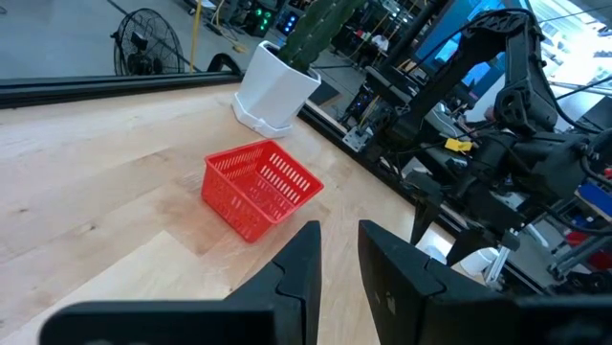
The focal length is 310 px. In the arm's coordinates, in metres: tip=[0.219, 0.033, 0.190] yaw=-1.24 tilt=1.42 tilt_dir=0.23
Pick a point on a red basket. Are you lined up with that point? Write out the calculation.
Red basket: at (258, 186)
Going straight down, the gripper lands: below the picture
Offset right in the picture ≈ 0.025 m
Offset up in the picture ≈ 0.311 m
Picture right, in the arm's axes = (cos(yaw), sin(yaw)) = (cos(-1.24), sin(-1.24)) = (0.325, -0.946)
Picture up, in the arm's axes = (-sin(yaw), cos(yaw)) = (0.946, 0.325)
Move = offset right * picture right + offset up * picture up = 0.025 * (0.325, -0.946) + 0.311 * (0.946, 0.325) = (0.302, 0.077) m
Goal = tip + move = (0.219, 0.033) + (0.302, 0.077) = (0.521, 0.110) m
Length of the move = sqrt(0.302^2 + 0.077^2) = 0.312 m
Lined up (within 0.02 m)? 0.312 >= 0.02, so no
